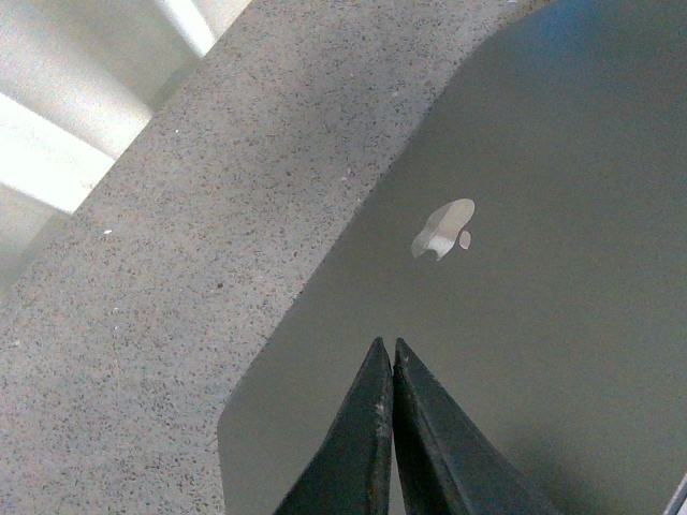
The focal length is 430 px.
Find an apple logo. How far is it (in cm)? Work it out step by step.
Pixel: (442, 230)
Edge pixels: (440, 258), (445, 205)
Span in pixels = √((445 − 440)² + (258 − 205)²) = 53 px
True span ≈ 3.4 cm
Distance from the camera = focal length × true span ÷ span in pixels = 430 × 3.4 ÷ 53 = 27.6 cm
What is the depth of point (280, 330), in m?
0.27
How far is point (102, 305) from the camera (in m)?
0.32
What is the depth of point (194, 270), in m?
0.30
